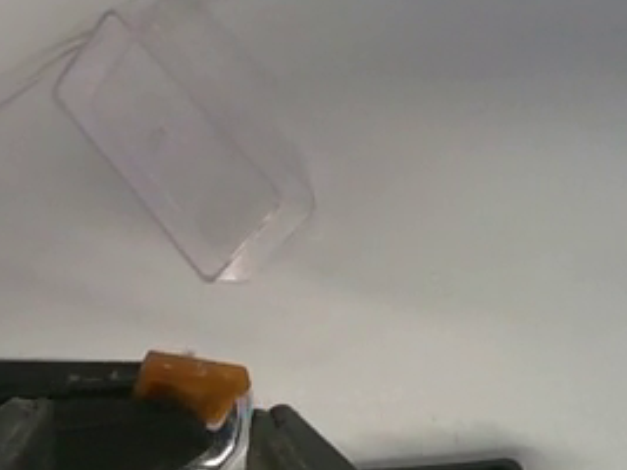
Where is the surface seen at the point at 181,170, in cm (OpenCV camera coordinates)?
(-4.5, -2.2, 31.1)

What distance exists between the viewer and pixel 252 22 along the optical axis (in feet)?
0.991

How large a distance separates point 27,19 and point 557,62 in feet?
0.640

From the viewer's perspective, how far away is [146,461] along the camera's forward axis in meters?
0.158

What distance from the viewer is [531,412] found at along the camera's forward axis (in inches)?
10.22

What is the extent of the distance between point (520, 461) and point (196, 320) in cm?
11.2

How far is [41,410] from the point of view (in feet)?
0.453

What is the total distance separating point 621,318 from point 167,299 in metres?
0.142

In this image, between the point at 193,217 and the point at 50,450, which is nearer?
the point at 50,450

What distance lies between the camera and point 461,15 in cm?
27.3

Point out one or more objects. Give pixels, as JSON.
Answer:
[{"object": "clear cover", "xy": [184, 142]}]

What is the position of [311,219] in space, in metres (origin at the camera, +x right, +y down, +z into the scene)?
(-0.001, -0.004, 0.291)

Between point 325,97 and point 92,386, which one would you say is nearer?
point 92,386

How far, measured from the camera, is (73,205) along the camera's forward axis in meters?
0.332

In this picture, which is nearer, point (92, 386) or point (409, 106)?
point (92, 386)

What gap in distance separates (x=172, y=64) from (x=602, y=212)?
145 mm

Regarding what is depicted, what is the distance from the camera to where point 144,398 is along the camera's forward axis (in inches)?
6.23

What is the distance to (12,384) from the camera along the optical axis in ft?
0.504
